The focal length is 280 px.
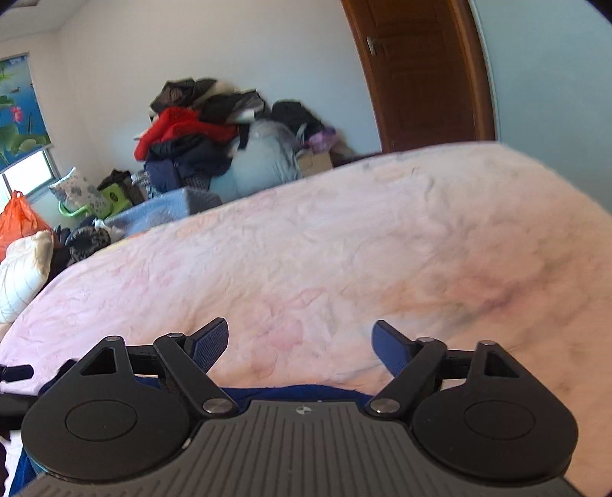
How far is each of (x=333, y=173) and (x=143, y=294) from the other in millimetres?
385

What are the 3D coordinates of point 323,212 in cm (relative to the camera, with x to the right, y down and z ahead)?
(3.0, -6.1, 40.1)

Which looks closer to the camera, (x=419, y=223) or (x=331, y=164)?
(x=419, y=223)

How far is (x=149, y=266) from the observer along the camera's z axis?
1.469 ft

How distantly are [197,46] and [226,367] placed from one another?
237.5 centimetres

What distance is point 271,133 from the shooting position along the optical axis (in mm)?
1646

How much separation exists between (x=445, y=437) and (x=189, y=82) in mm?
1988

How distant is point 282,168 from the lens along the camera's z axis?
1.700 metres

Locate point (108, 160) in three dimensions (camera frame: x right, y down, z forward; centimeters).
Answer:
(-192.2, -94.0, 224.3)

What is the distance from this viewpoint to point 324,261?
1.015 feet

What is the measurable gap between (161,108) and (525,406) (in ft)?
6.664

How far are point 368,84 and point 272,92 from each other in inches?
28.25

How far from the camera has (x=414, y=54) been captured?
5.246 ft

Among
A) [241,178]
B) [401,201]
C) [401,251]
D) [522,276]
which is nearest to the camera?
[522,276]

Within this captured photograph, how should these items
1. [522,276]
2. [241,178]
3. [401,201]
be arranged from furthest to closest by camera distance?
[241,178]
[401,201]
[522,276]

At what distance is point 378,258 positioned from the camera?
0.283 metres

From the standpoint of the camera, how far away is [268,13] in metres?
1.526

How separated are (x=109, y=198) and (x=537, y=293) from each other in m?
2.695

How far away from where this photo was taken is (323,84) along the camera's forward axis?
1839 mm

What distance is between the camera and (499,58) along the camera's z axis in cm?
65.4

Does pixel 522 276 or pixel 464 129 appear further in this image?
pixel 464 129

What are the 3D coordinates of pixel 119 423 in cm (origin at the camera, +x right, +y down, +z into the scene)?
(-3.8, 3.5, 4.3)

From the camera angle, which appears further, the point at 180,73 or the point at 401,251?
the point at 180,73
